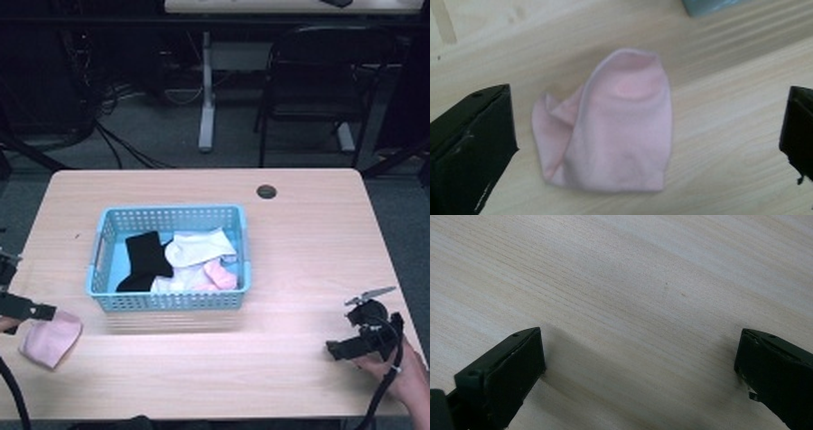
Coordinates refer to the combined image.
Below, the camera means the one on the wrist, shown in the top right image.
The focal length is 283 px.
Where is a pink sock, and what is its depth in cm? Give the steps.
Location: (609, 123)
Endpoints: (532, 120), (671, 120)
Span in the image = 671 - 532 = 139 px
Actual span ≈ 9.9 cm
Distance = focal length * actual span / span in the image = 283 * 9.9 / 139 = 20.2 cm
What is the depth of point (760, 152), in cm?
22.2
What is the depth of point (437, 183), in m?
0.06
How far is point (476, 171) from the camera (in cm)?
7.1
